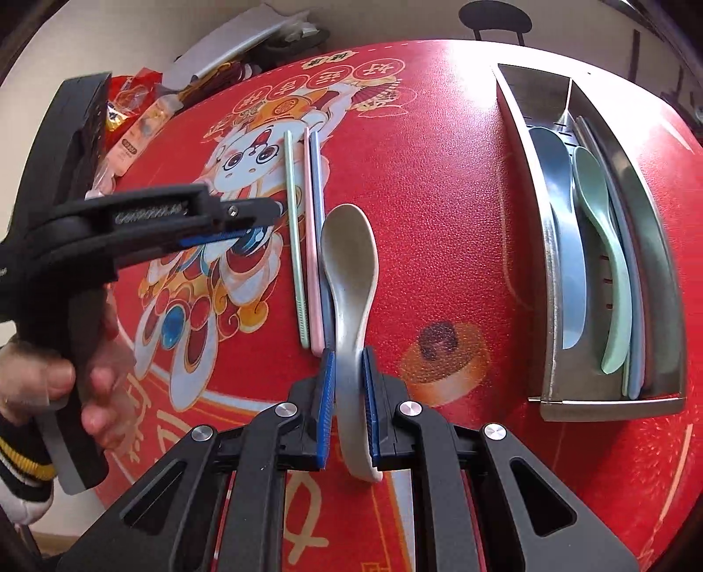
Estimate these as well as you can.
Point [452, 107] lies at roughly 0.197 m from the camera.
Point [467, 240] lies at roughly 0.146 m from the camera.
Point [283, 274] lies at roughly 0.178 m from the camera.
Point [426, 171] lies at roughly 0.174 m from the camera.
